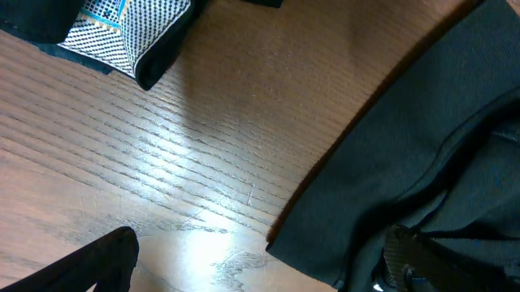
### Is the dark fabric seen at (421, 170) sitting left or right of the fingertips?
(A) left
(B) right
B

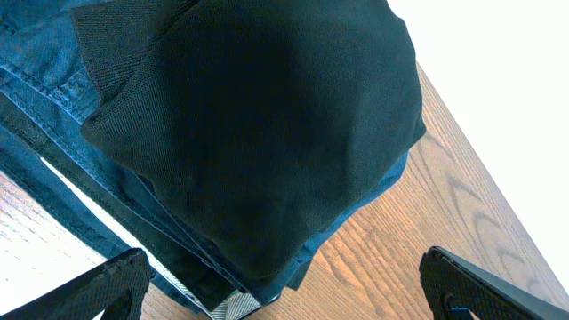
### Is the black fabric seen at (258, 114) sitting left or right of the fingertips?
(A) left
(B) right
A

